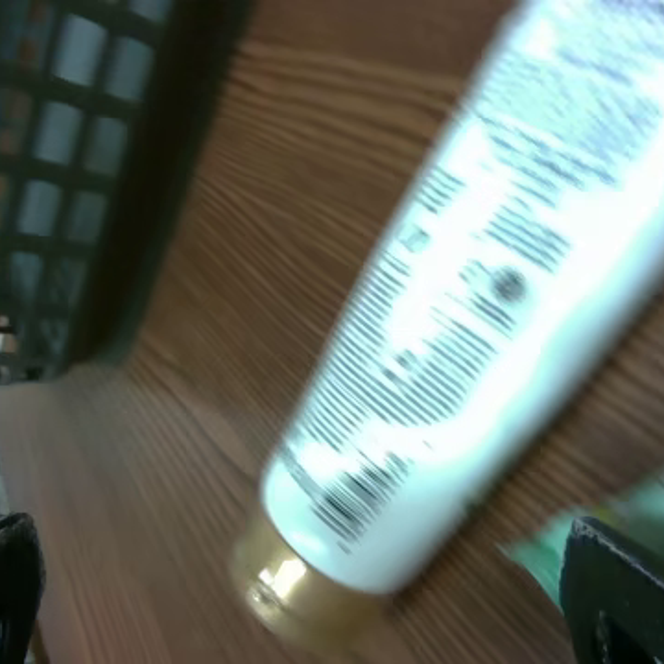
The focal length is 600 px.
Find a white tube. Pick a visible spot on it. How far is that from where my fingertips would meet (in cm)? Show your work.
Where the fingertips would meet: at (297, 549), depth ≈ 9.5 cm
White tube: at (633, 98), depth ≈ 12.3 cm
Forward = object depth − fingertip depth = 12.3 − 9.5 = 2.8 cm
Right of the fingertips ≈ 6.9 cm
Down from the fingertips ≈ -8.3 cm
Total distance = √(forward² + right² + down²) = √(2.8² + 6.9² + (-8.3)²) = 11.2 cm
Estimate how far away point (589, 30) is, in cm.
13.0
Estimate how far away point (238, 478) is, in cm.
25.9
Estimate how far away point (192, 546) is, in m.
0.284
